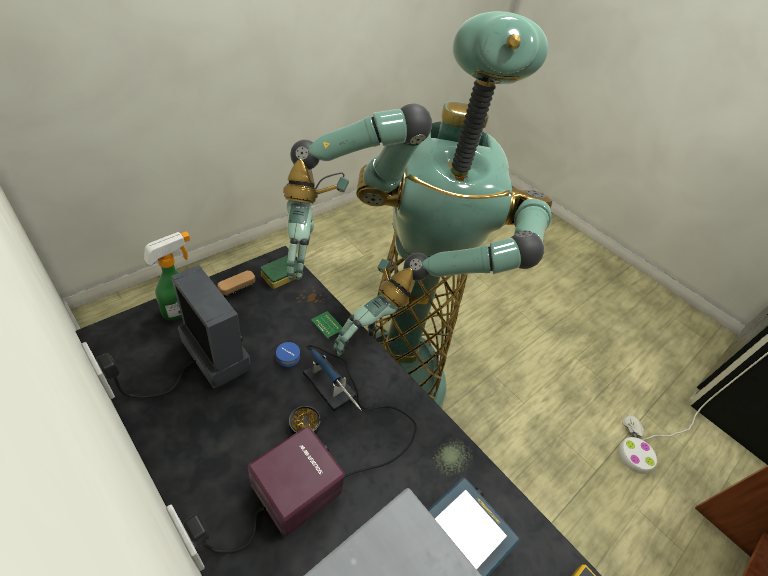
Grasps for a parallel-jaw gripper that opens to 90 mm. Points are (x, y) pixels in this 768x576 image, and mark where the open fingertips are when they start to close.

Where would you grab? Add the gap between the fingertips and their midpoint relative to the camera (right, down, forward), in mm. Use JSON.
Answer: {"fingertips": [[272, 357], [303, 355]], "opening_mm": 71, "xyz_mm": [-223, 159, 1090]}

